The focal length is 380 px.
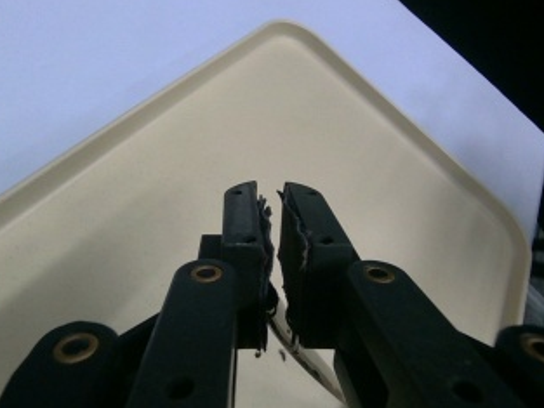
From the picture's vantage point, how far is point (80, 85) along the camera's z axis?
20.0 cm

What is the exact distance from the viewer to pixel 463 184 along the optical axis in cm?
31.9

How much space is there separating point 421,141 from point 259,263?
27.1cm

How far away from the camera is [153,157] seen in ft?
0.654

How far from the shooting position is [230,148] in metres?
0.227

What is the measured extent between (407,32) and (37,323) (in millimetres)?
421

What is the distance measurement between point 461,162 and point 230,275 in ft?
1.058

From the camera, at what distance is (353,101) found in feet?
1.011

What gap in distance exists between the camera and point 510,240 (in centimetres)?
31.8

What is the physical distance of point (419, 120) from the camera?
34.1 centimetres

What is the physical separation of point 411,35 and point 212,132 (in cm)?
28.8

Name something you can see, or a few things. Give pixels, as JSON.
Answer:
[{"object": "handle", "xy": [292, 341]}]

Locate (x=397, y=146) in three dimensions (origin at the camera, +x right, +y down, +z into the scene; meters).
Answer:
(0.097, -0.045, 0.307)

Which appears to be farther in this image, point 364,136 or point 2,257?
point 364,136

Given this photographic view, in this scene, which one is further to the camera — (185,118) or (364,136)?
(364,136)

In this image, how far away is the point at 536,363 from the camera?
58 mm

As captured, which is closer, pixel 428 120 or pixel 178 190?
pixel 178 190

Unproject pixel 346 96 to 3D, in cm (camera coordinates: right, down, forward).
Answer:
(5.9, -8.6, 30.6)
